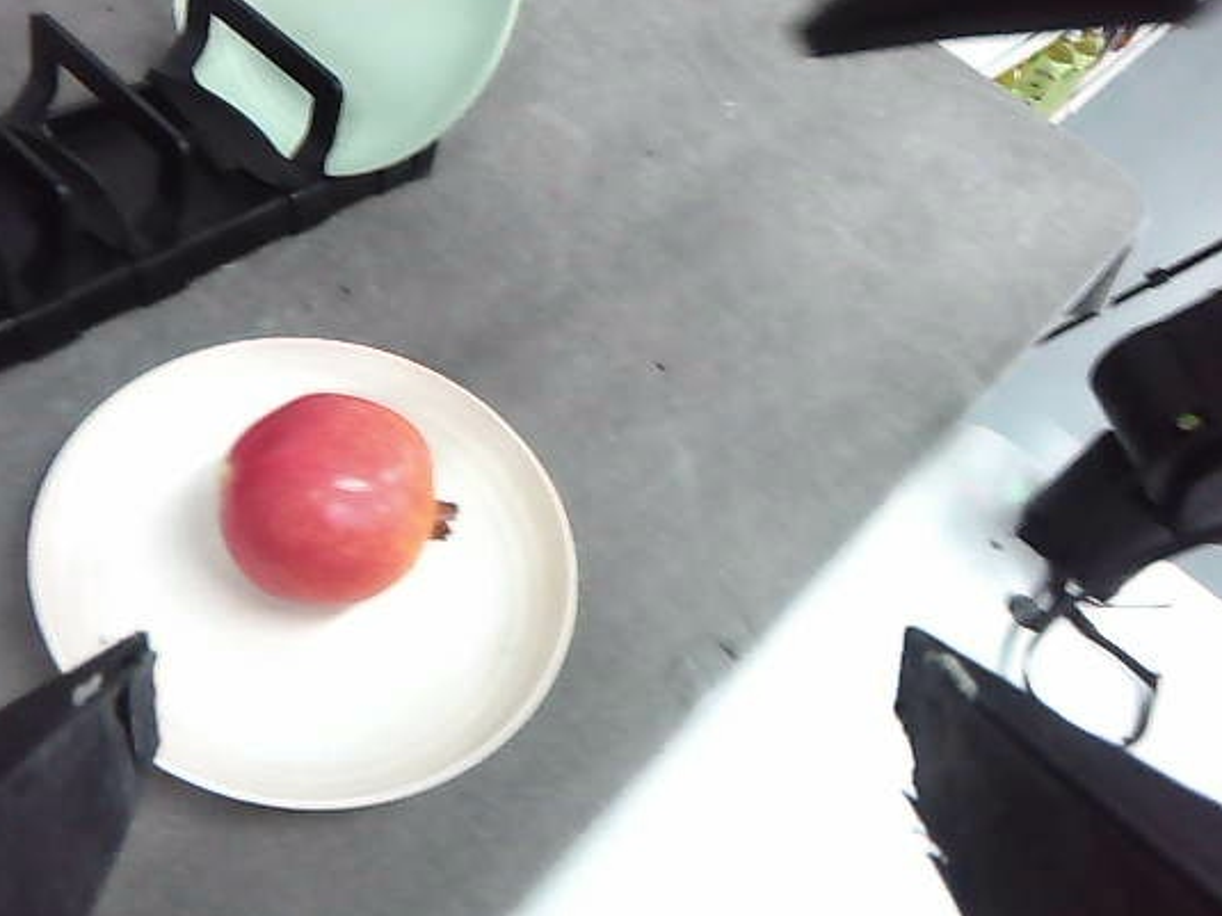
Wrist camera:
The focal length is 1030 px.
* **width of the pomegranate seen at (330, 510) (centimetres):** 8.0
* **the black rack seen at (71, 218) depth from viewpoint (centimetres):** 41.4
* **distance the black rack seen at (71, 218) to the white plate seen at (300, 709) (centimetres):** 21.3
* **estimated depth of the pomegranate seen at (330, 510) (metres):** 0.362
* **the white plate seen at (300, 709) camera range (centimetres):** 37.8
